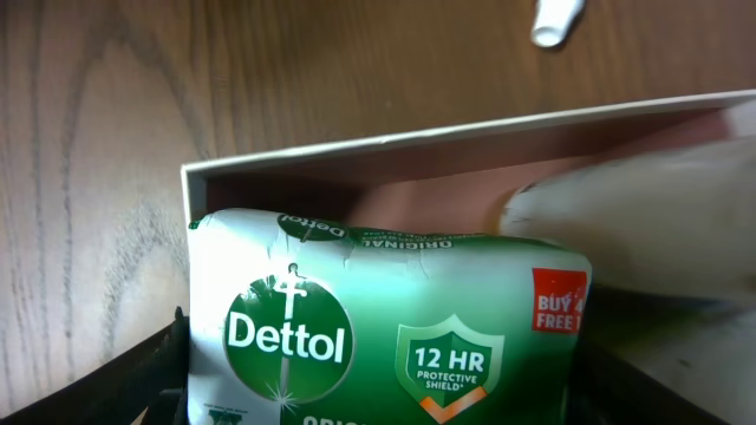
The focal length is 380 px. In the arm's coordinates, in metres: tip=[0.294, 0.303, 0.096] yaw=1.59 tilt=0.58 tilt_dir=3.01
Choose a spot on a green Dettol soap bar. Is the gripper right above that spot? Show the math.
Green Dettol soap bar: pixel (369, 326)
Where the gripper would land: (373, 351)
Error right in the picture ≈ -0.004 m
Error up in the picture ≈ 0.010 m
Picture right, in the arm's axes = (cos(yaw), sin(yaw)) = (cos(1.59), sin(1.59)) = (-0.019, 1.000)
Picture up, in the arm's axes = (-sin(yaw), cos(yaw)) = (-1.000, -0.019)
Move = error right · picture right + error up · picture up = -0.004 · (-0.019, 1.000) + 0.010 · (-1.000, -0.019) = (-0.010, -0.004) m
Target = tip + move = (0.294, 0.303) + (-0.010, -0.004) = (0.284, 0.299) m
Length of the move = √((-0.010)² + (-0.004)²) = 0.011 m
Lined up (within 0.02 m)? 0.011 < 0.02, so yes
